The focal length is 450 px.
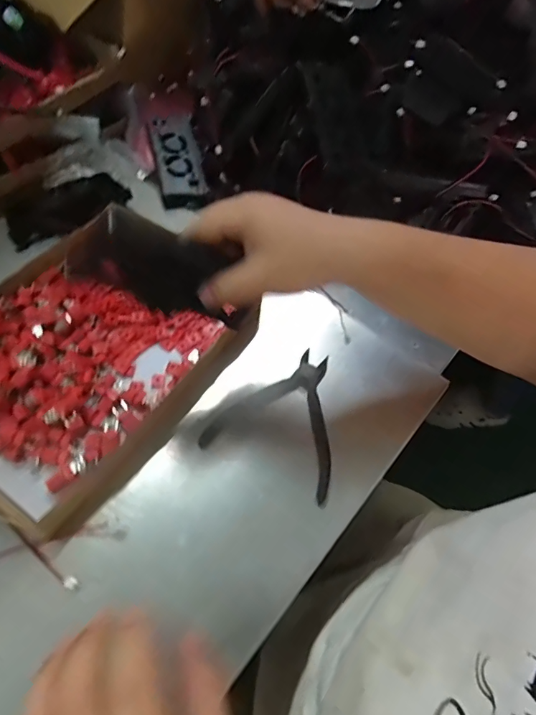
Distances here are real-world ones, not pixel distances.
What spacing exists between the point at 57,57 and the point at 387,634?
0.781 meters

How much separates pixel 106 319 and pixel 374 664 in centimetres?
38.2

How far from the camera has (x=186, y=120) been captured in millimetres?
621

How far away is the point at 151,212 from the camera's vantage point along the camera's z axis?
1.957 feet

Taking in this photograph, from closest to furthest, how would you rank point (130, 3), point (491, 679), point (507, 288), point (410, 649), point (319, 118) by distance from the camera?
1. point (491, 679)
2. point (410, 649)
3. point (507, 288)
4. point (319, 118)
5. point (130, 3)

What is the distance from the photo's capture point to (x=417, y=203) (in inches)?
19.87

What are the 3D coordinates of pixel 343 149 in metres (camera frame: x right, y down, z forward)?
(0.092, -0.253, 0.543)

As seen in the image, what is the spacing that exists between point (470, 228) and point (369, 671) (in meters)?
0.438

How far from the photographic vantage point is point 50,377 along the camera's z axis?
0.428 meters

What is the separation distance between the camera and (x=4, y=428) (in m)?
0.403

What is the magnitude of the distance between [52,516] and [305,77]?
55.9 centimetres

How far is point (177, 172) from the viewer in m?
0.600

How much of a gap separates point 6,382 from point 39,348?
1.67 inches

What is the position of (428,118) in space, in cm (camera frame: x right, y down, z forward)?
(18.6, -27.9, 52.0)

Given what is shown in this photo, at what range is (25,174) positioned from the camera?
0.571m

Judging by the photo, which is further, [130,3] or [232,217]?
[130,3]

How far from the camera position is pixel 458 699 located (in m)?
0.252

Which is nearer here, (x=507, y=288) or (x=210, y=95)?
(x=507, y=288)

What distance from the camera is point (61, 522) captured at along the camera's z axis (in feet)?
1.201

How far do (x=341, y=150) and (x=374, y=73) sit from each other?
11.3cm

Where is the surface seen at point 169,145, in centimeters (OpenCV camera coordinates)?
(-13.6, -29.4, 61.8)

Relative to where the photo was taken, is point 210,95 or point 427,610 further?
point 210,95

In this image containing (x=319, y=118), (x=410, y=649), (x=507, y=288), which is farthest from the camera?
(x=319, y=118)
